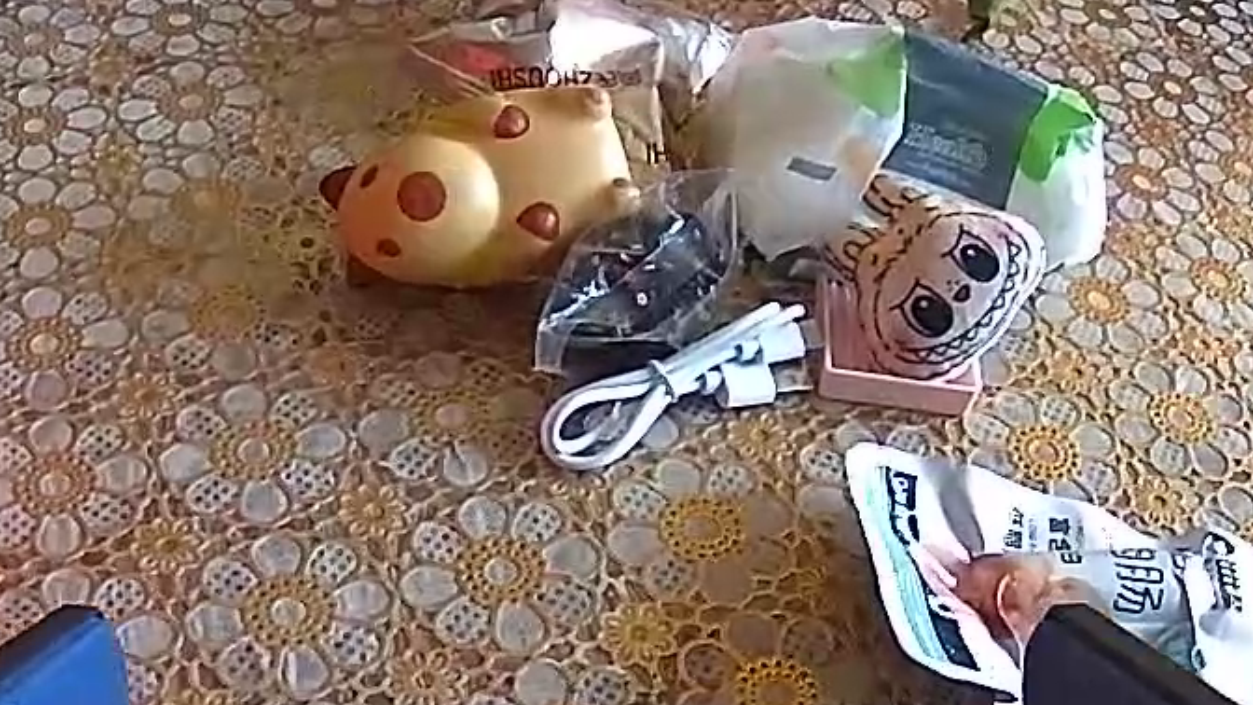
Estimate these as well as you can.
Prompt: Going by the picture, should the cartoon-face charm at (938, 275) be shifted right or left to make it more off-centre?
Response: right

Prompt: Suppose the cartoon-face charm gets bumped rightward in the photo. Does that move it toward the centre?
Response: no

